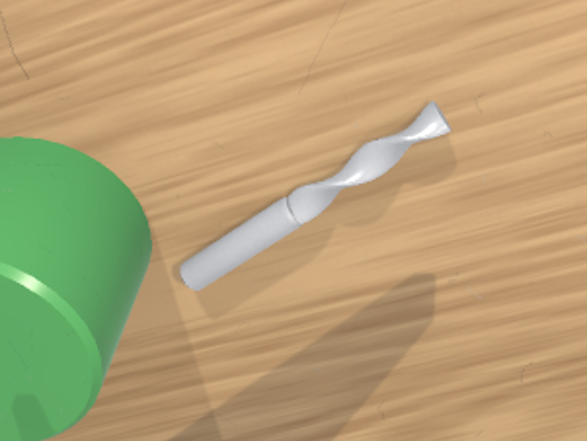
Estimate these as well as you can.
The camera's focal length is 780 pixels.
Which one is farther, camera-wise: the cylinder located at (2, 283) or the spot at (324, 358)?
the spot at (324, 358)

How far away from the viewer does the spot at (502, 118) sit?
15.5 cm

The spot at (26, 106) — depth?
16.3 cm

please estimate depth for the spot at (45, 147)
16.4 cm

